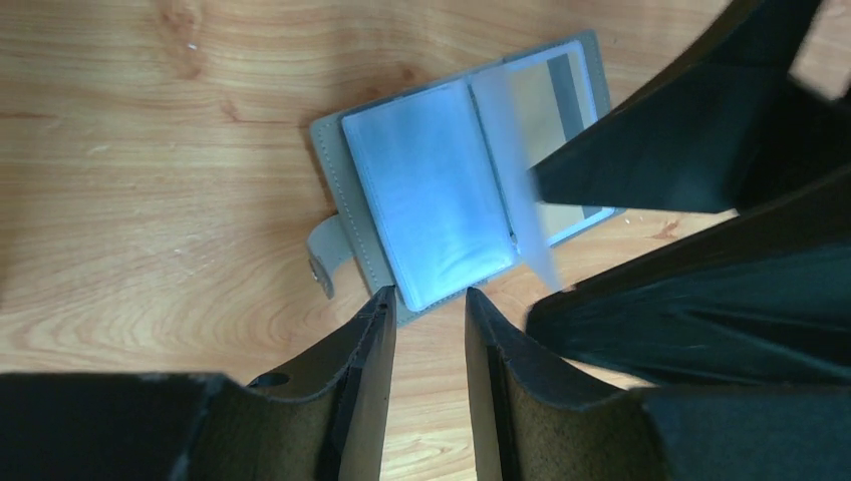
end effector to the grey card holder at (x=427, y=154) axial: 7cm
